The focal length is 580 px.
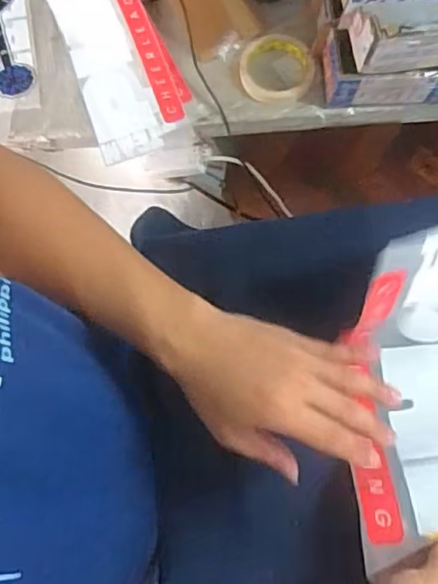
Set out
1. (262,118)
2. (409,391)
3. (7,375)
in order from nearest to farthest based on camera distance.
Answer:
(7,375) → (409,391) → (262,118)

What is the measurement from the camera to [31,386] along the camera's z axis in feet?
1.02

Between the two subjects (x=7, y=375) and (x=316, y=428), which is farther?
(x=316, y=428)

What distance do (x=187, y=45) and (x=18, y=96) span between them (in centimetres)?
23.7

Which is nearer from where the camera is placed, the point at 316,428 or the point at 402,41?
the point at 316,428

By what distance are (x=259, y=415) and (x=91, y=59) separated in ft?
1.83

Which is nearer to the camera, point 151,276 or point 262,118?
point 151,276

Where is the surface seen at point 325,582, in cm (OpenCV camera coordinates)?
(8.5, 22.4, 49.9)

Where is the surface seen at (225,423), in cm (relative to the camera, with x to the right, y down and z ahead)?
(0.5, 8.8, 42.2)

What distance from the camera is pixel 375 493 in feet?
1.60

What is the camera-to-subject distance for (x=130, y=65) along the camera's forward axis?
0.74 meters

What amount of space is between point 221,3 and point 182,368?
18.90 inches

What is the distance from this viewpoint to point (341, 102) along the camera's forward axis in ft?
2.34

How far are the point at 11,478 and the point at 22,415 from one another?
2.9 cm

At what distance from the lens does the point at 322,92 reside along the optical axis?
726 millimetres

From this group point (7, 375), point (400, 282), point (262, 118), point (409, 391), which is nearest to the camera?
point (7, 375)

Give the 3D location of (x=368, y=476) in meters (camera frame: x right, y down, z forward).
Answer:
(0.121, 0.144, 0.495)

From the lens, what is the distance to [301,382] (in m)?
0.41

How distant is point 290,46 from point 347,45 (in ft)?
0.32

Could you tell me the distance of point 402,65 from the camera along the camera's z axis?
0.64m

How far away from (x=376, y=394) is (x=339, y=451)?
0.05 meters

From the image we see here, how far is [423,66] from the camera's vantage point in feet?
2.12

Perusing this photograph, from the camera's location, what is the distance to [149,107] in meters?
0.73
